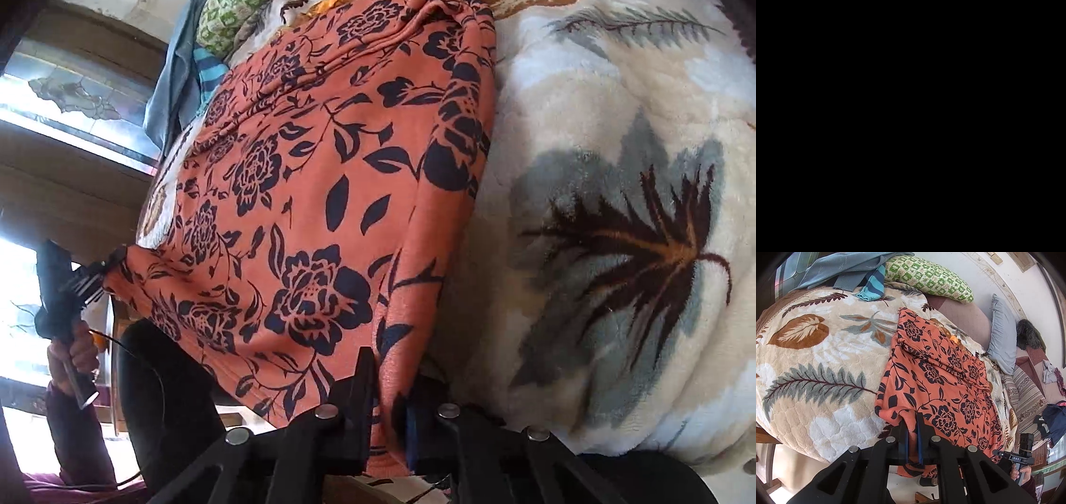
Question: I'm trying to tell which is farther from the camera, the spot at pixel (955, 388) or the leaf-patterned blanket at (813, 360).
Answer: The spot at pixel (955, 388)

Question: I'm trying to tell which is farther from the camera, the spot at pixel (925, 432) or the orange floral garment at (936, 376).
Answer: The orange floral garment at (936, 376)

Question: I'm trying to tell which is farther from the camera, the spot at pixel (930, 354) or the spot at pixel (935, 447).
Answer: The spot at pixel (930, 354)

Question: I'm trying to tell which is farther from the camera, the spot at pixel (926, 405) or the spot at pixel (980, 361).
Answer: The spot at pixel (980, 361)

